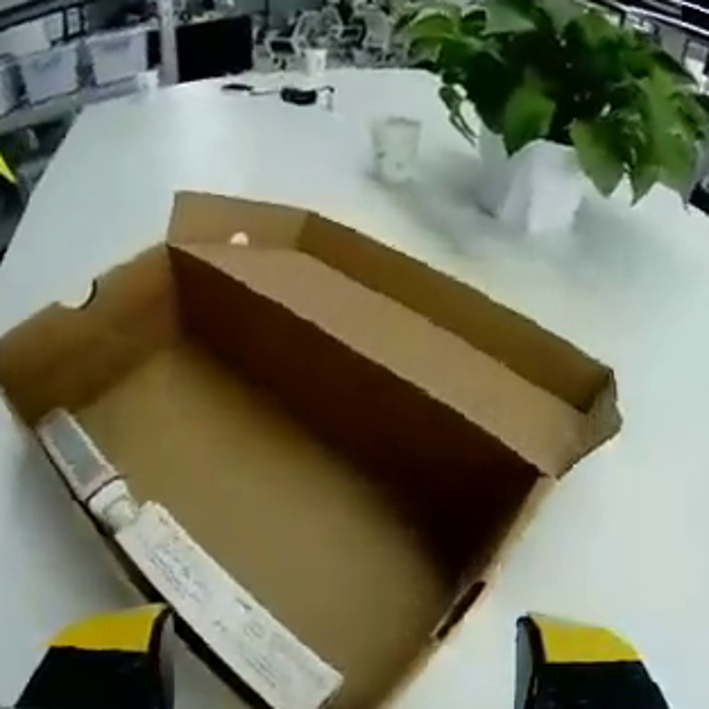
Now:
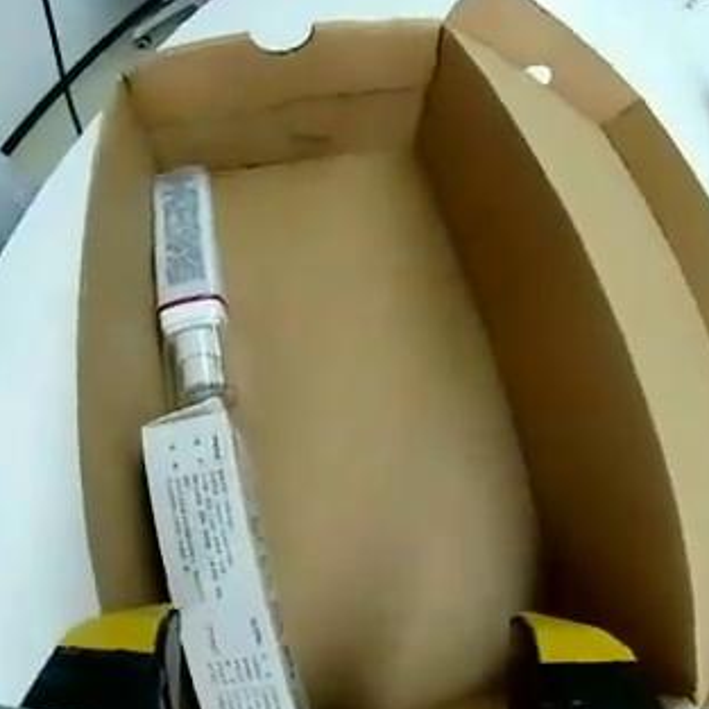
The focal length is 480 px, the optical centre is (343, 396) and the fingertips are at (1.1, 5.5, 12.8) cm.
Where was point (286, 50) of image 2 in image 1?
[84, 304]
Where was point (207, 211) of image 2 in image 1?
[81, 431]
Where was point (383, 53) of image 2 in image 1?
[141, 278]
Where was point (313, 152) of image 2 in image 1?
[125, 367]
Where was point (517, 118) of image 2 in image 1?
[240, 277]
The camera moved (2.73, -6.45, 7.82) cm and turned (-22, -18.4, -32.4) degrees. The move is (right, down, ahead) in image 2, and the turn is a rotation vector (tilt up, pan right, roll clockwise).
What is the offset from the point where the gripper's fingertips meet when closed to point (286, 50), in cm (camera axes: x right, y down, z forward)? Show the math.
Match in image 1: (84, 304)
Lens distortion: too large to triangulate
Depth ≈ 17.6 cm
Right of the camera ≈ -2.6 cm
Down from the camera ≈ -15.8 cm
Offset = (right, down, depth) - fingertips = (-2.6, -15.8, 17.6) - (1.1, 5.5, 12.8) = (-3.7, -21.3, 4.8) cm
Between the fingers? no
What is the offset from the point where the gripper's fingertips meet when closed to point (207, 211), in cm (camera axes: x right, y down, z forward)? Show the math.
Match in image 1: (81, 431)
Lens distortion: too large to triangulate
Depth ≈ 20.3 cm
Right of the camera ≈ -6.3 cm
Down from the camera ≈ -8.5 cm
Offset = (right, down, depth) - fingertips = (-6.3, -8.5, 20.3) - (1.1, 5.5, 12.8) = (-7.4, -14.0, 7.5) cm
Between the fingers? no
